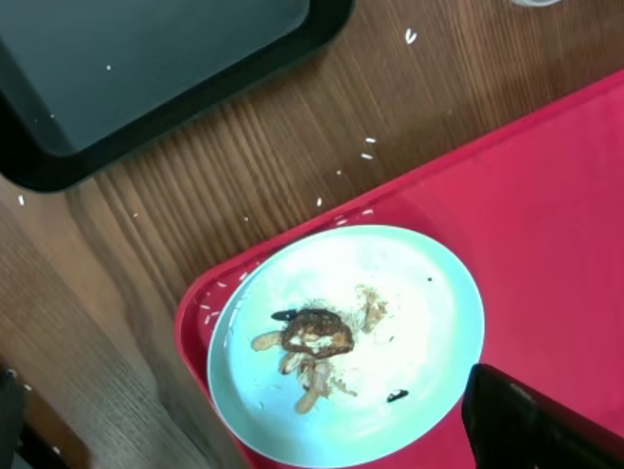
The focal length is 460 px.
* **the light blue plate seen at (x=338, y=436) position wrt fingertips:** 2.7 inches right, 8.4 inches down and 6.4 inches forward.
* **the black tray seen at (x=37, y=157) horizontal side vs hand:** Left.
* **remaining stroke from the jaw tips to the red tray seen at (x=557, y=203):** 8.3 inches.
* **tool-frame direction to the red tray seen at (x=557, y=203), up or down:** Down.
